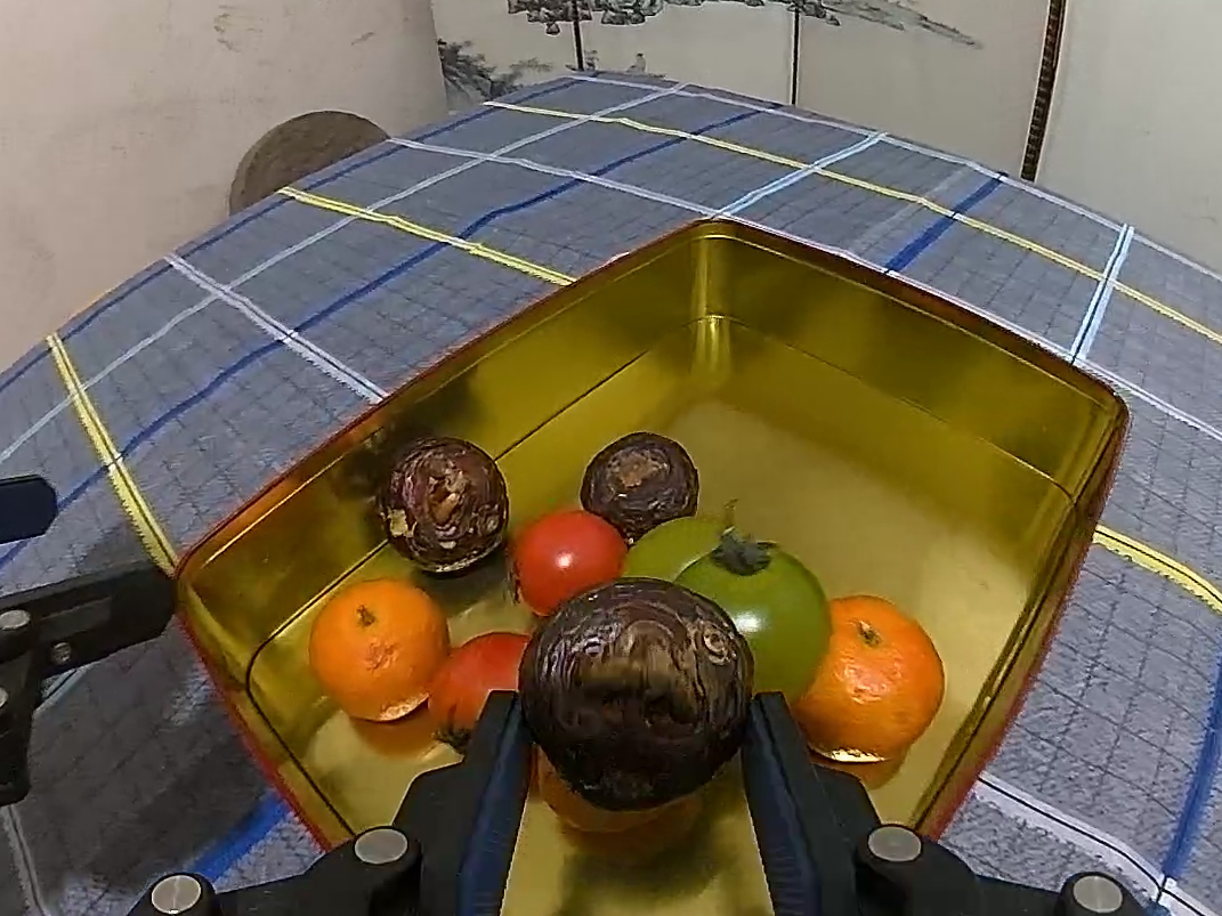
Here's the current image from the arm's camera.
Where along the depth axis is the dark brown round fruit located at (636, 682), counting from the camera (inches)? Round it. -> Approximately 4in.
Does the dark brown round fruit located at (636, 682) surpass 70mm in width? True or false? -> false
